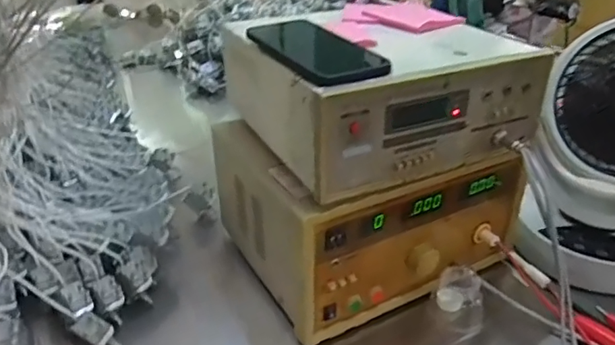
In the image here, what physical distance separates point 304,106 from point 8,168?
494 millimetres

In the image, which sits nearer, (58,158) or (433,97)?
(433,97)

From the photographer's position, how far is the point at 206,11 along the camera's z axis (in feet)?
4.446

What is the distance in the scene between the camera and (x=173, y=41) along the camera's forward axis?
1355mm

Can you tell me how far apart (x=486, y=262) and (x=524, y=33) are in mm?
1018

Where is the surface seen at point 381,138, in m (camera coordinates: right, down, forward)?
(0.068, -0.031, 0.470)

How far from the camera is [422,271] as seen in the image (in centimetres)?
58.3

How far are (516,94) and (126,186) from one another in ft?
1.800

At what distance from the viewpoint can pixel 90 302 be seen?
1.843 ft

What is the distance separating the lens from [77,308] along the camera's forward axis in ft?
1.805

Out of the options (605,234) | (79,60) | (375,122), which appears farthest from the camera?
(79,60)

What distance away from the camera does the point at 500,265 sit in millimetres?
692

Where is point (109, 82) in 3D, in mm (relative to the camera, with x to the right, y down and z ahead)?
(-444, -202, 1146)

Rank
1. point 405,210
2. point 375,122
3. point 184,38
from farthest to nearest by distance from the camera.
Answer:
point 184,38 > point 405,210 > point 375,122

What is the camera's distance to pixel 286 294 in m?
0.572

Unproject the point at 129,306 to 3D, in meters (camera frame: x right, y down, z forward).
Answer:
(-0.212, 0.160, 0.608)

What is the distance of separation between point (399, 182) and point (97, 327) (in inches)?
13.46

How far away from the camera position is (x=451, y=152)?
51.9 centimetres

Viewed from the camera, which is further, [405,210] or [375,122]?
[405,210]

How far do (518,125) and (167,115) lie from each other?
1.069 metres

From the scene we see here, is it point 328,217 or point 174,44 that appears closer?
point 328,217

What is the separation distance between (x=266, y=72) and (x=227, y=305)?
28.4 centimetres

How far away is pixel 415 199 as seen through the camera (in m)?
0.545
